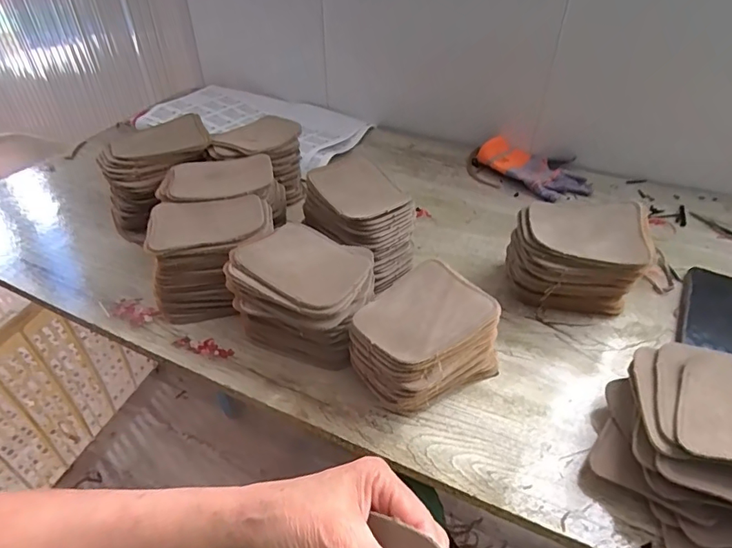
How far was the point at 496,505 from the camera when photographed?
1.272ft

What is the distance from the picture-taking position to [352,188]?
1.878ft

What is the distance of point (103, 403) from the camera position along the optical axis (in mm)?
1048

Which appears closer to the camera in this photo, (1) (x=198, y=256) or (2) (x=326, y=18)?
(1) (x=198, y=256)

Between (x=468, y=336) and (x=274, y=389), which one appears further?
(x=274, y=389)

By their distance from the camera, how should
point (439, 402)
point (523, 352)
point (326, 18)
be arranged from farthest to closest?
point (326, 18) → point (523, 352) → point (439, 402)

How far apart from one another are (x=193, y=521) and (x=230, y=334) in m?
0.273

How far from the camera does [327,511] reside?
0.810ft

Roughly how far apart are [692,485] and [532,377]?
6.33 inches

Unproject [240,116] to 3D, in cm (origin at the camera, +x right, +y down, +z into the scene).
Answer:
(-23.8, -29.9, 90.1)

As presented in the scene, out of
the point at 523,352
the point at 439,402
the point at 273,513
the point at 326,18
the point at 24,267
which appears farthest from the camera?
the point at 326,18

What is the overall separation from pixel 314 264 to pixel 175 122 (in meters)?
0.387

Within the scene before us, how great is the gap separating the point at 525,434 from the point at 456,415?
6.3 cm

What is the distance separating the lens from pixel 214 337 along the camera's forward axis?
52.0cm

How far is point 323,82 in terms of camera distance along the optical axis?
1062mm

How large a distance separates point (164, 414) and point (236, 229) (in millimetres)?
745

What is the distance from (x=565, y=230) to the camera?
1.719 ft

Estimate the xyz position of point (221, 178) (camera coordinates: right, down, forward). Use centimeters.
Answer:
(-17.9, -11.8, 59.1)

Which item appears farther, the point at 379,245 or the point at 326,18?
the point at 326,18

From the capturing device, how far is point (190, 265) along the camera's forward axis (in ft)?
1.650

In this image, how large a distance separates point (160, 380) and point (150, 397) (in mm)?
55

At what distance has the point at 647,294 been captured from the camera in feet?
1.900

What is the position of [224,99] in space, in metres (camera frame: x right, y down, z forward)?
(-0.280, -0.346, 0.943)
